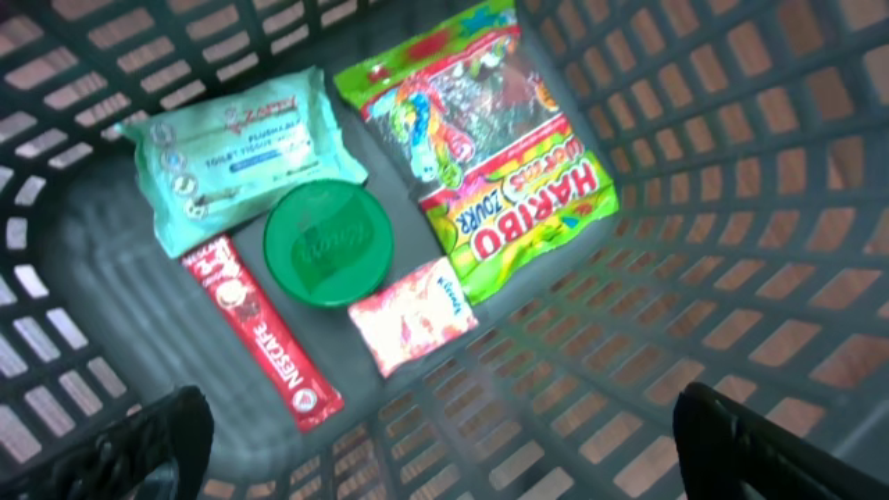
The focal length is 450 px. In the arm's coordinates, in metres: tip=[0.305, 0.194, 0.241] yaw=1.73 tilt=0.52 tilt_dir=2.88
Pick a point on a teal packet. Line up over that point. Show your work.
Teal packet: at (229, 150)
Where the gripper would land: (373, 307)
Error right in the picture ~ -0.085 m
Error up in the picture ~ 0.095 m
Picture right, in the arm's axes = (cos(yaw), sin(yaw)) = (cos(1.73), sin(1.73)) = (-0.159, 0.987)
Picture up, in the arm's axes = (-sin(yaw), cos(yaw)) = (-0.987, -0.159)
Move = error right * picture right + error up * picture up = -0.085 * (-0.159, 0.987) + 0.095 * (-0.987, -0.159) = (-0.080, -0.099) m
Target = tip + move = (0.305, 0.194) + (-0.080, -0.099) = (0.225, 0.095) m
Distance to move = sqrt((-0.080)**2 + (-0.099)**2) = 0.127 m
Already lined up (within 0.02 m)? 0.127 >= 0.02, so no
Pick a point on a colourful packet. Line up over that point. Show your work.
Colourful packet: at (449, 92)
Where the gripper would land: (373, 307)
Error right in the picture ~ 0.048 m
Error up in the picture ~ 0.142 m
Picture right, in the arm's axes = (cos(yaw), sin(yaw)) = (cos(1.73), sin(1.73)) = (-0.159, 0.987)
Picture up, in the arm's axes = (-sin(yaw), cos(yaw)) = (-0.987, -0.159)
Move = error right * picture right + error up * picture up = 0.048 * (-0.159, 0.987) + 0.142 * (-0.987, -0.159) = (-0.148, 0.025) m
Target = tip + move = (0.305, 0.194) + (-0.148, 0.025) = (0.157, 0.219) m
Distance to move = sqrt((-0.148)**2 + 0.025**2) = 0.150 m
Already lined up (within 0.02 m)? 0.150 >= 0.02, so no
